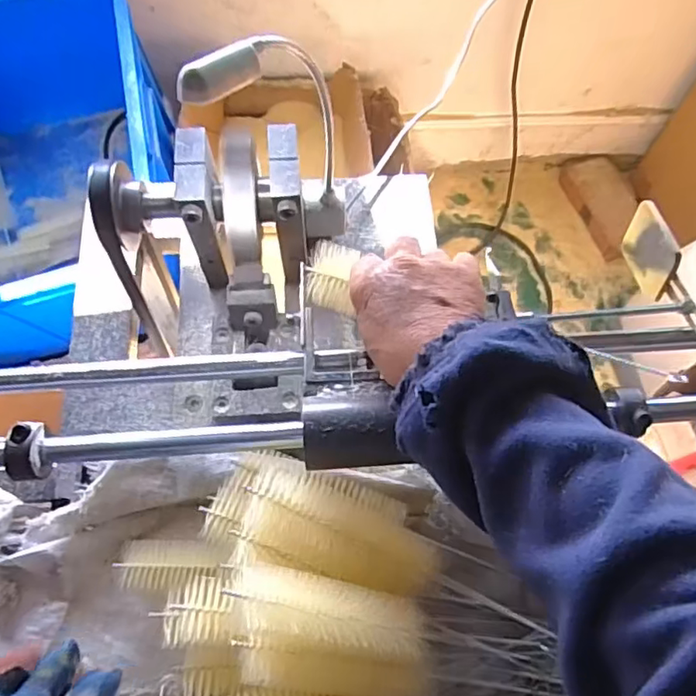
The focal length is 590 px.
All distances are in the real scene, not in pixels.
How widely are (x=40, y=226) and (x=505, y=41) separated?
84.7 cm

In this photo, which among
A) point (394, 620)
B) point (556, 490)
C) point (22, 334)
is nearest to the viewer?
point (556, 490)

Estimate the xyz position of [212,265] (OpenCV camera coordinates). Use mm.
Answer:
(-107, -65, 467)

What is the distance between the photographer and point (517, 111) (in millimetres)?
1182

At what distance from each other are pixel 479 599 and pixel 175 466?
225 millimetres

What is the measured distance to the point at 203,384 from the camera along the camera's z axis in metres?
0.463

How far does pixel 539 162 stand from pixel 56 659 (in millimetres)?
1368

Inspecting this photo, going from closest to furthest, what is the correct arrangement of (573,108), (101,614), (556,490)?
(556,490) < (101,614) < (573,108)

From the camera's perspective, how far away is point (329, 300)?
1.307 ft

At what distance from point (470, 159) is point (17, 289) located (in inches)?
40.01

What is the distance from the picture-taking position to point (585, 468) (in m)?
0.265

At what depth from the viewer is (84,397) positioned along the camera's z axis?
0.481m

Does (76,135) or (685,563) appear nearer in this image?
(685,563)

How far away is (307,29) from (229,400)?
807mm

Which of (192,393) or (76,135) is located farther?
(76,135)

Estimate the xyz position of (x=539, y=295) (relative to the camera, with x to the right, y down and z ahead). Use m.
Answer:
(0.403, -0.110, 1.250)

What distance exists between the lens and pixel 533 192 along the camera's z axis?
1.362 metres

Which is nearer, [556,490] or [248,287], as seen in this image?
[556,490]

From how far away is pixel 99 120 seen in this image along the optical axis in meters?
0.997

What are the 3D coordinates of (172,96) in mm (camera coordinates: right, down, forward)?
(-297, -426, 1003)

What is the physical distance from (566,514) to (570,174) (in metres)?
1.295

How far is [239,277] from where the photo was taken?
43.7 cm

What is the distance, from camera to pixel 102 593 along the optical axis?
0.421 m
